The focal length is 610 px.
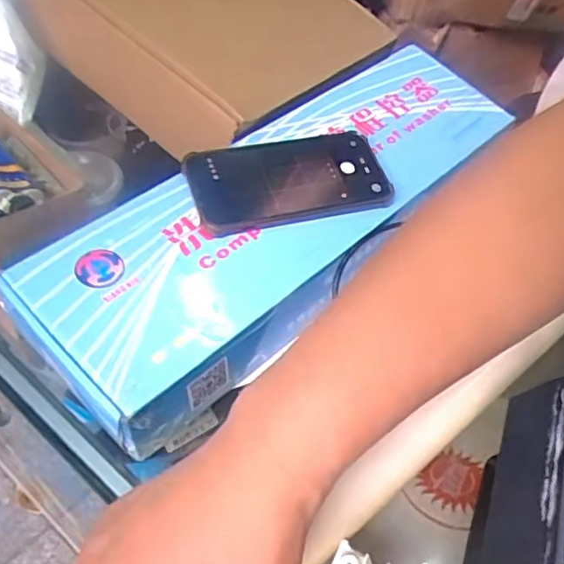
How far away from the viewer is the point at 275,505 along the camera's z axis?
0.837ft

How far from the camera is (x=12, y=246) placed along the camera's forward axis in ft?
1.464

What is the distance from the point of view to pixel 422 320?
0.899 ft

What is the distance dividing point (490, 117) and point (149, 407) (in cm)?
44.4

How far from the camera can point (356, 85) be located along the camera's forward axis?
61.6 centimetres

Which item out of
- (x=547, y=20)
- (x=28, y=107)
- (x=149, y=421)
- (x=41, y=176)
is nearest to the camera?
(x=149, y=421)

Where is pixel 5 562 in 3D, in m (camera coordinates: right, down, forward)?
(-0.623, 0.634, 1.407)

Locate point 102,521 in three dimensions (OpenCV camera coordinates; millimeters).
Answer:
(-79, 106, 272)

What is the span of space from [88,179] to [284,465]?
0.468 m

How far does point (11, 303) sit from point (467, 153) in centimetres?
41.6

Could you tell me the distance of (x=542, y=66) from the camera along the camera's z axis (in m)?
1.300

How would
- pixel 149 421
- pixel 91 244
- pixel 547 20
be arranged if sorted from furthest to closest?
pixel 547 20
pixel 91 244
pixel 149 421

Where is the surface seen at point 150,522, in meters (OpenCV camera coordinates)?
(-0.055, 0.101, 0.258)

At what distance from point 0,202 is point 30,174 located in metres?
0.048

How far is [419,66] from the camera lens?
0.652 meters

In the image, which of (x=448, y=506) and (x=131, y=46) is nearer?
(x=448, y=506)

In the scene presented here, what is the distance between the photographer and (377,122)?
0.580 m

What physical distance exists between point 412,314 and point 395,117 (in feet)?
1.199

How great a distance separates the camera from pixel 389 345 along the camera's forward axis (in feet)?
0.882

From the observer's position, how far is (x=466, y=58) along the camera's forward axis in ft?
4.099

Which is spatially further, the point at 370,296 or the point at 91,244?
the point at 91,244

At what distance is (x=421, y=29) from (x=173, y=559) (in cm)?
120.2
